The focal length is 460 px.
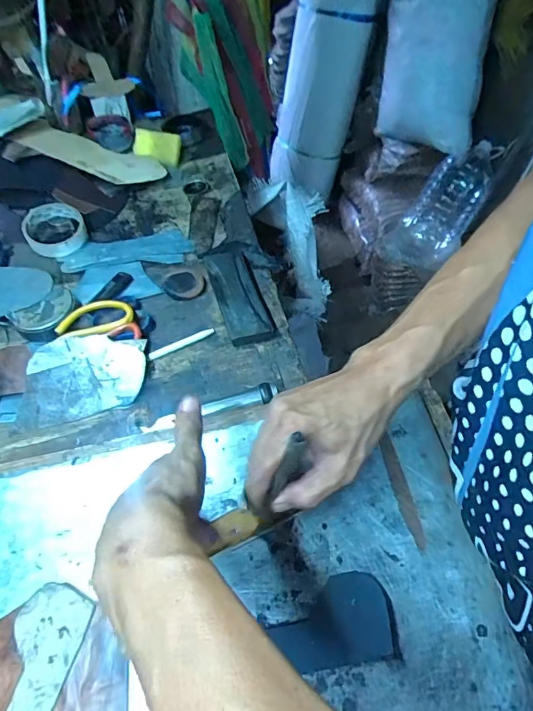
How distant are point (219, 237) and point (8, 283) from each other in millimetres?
294

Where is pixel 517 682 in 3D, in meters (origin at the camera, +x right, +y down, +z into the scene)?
(0.172, 0.224, 0.319)

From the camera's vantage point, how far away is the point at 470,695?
318 mm

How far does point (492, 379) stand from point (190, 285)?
403mm

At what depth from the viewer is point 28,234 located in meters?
0.684

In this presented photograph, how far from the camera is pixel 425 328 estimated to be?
0.351 m

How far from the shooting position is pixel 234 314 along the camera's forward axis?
1.844ft

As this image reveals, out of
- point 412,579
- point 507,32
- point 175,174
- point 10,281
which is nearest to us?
point 412,579

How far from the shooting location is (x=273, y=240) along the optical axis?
3.499 feet

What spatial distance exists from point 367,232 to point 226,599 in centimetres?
179.0

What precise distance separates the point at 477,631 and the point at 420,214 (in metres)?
1.435

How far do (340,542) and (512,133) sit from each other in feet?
5.336

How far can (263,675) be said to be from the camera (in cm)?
16.1

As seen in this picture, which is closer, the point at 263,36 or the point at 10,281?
the point at 10,281

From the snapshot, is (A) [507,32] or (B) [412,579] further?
(A) [507,32]

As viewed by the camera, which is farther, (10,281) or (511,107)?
(511,107)

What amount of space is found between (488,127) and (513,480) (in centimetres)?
163.6

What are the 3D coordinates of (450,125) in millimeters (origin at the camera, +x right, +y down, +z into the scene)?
(644, -803, 1627)

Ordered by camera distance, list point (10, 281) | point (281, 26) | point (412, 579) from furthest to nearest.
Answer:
point (281, 26) > point (10, 281) > point (412, 579)

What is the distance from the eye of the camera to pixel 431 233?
1.593 m

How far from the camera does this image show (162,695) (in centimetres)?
17.1

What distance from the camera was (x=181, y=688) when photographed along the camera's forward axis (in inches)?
6.60

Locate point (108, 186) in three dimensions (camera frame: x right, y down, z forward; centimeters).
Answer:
(-26.3, -28.1, 77.2)
